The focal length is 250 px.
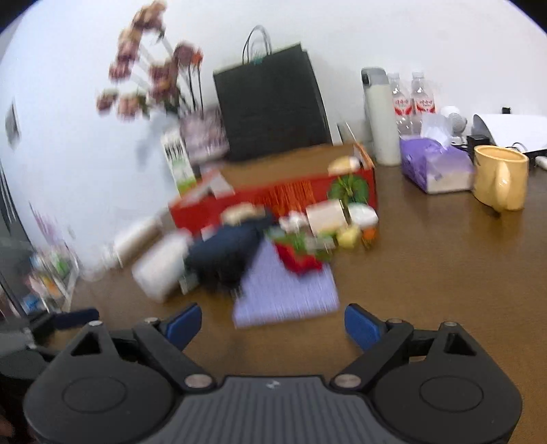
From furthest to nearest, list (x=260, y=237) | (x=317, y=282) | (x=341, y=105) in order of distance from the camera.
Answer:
(x=341, y=105) > (x=260, y=237) > (x=317, y=282)

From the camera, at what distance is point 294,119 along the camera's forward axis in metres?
0.546

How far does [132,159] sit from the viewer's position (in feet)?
2.831

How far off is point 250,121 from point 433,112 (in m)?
0.469

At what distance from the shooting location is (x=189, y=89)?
539 mm

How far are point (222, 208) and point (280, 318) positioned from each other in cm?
22.0

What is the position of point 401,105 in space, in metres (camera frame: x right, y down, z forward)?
(0.313, -0.349, 0.497)

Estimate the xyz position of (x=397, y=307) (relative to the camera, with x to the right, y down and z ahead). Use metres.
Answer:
(0.104, 0.051, 0.192)

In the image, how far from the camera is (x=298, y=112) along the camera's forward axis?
53.3cm

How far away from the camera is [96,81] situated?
0.693m

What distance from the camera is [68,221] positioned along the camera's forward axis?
1.237m

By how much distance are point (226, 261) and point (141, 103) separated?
600mm

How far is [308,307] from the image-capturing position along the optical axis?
21.8 cm

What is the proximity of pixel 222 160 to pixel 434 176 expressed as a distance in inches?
21.17

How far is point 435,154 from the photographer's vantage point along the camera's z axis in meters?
0.314

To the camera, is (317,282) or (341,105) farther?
(341,105)

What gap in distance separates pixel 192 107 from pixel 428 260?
65.4cm

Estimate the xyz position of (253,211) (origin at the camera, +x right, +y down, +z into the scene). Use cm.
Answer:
(-2.6, -4.5, 31.8)

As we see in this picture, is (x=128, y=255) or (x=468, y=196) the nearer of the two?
(x=468, y=196)

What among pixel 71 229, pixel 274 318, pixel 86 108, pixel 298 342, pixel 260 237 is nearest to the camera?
pixel 298 342

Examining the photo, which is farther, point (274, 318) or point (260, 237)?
point (260, 237)

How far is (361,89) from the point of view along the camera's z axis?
21.56 inches

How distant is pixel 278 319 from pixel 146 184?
2.997ft
